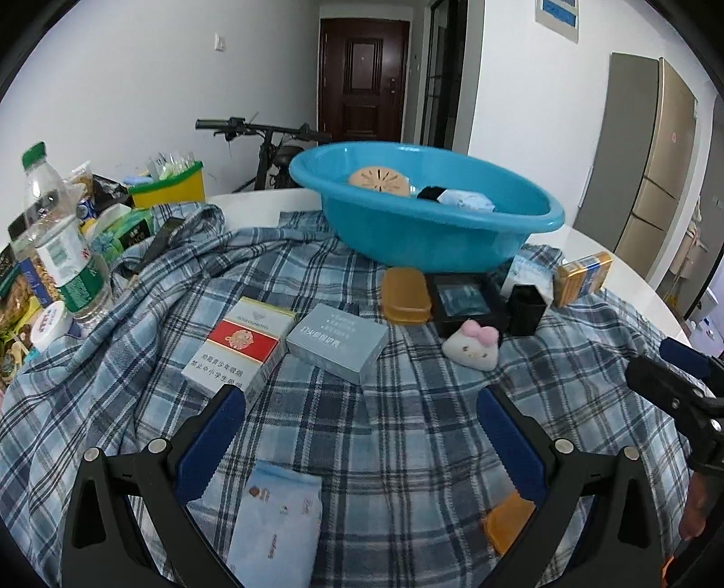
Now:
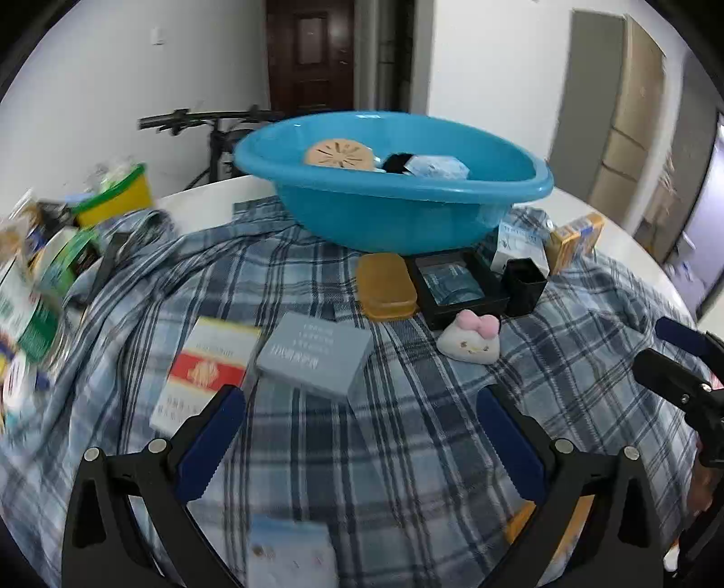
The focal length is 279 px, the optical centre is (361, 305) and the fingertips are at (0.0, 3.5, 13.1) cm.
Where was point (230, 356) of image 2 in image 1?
[265, 329]
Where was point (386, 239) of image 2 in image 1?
[410, 256]
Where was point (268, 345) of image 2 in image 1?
[298, 327]
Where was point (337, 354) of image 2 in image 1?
[356, 340]
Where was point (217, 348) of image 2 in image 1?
[254, 322]
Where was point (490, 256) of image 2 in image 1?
[501, 282]
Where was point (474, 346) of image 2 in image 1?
[474, 351]
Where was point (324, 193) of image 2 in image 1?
[361, 209]
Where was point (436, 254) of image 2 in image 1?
[454, 275]
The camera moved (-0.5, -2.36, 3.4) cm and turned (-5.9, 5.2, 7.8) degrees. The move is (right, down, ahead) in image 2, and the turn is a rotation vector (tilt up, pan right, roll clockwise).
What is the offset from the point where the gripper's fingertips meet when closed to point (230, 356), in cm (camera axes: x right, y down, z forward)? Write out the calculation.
Match in image 1: (265, 329)
Lens distortion: too large to triangulate
Estimated depth ~ 16.1 cm
Right of the camera ~ -8.3 cm
Down from the camera ~ 3.2 cm
Offset = (right, down, depth) - fingertips = (-8.3, 3.2, 16.1) - (0.0, 3.5, 13.1) = (-8.3, -0.3, 3.0) cm
If I closed now, would that point be between the fingertips? no
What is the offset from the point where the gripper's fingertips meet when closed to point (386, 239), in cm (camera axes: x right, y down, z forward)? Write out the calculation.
Match in image 1: (410, 256)
Lens distortion: small
Without the rotation = (410, 256) rotated by (5.9, -5.2, -7.8) degrees = (376, 222)
Shift in y = 222 - 239 = -17 px
Pixels from centre = 222 - 305 = -83 px
Depth = (focal length * move down - pixels from centre * move ahead) / shift = (279 * (-2.36) - (-83) * 3.4) / (-17) = (-658.44 - (-282.2)) / (-17) = -376.24 / (-17) = 22.1 cm
Right of the camera ~ 2.0 cm
Down from the camera ~ -5.4 cm
Offset = (right, down, depth) - fingertips = (2.0, -5.4, 22.1) - (0.0, 3.5, 13.1) = (2.0, -8.9, 9.0) cm
If I closed now, would that point be between the fingertips? no
